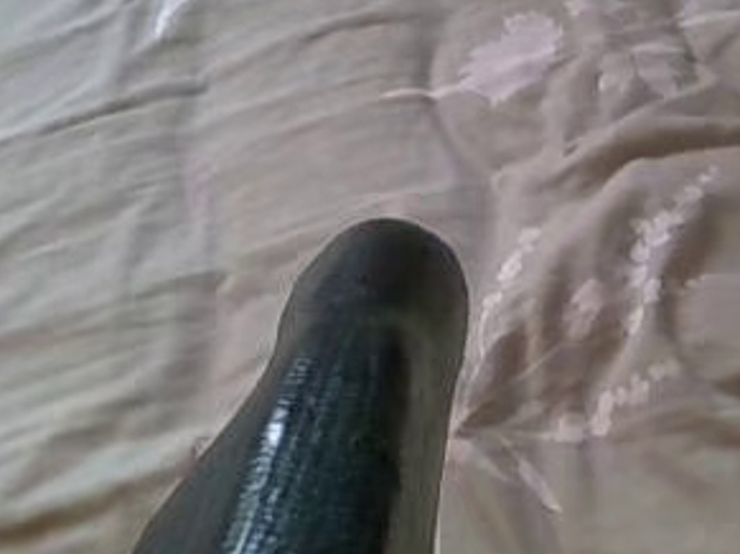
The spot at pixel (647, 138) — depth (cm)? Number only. 48.7
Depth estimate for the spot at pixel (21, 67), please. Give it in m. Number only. 0.645
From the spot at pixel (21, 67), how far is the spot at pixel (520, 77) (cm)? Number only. 30.5
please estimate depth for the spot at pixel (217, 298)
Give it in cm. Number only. 51.9
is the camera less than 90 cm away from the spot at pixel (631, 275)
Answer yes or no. Yes.
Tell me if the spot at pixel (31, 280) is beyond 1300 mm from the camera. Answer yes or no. No.
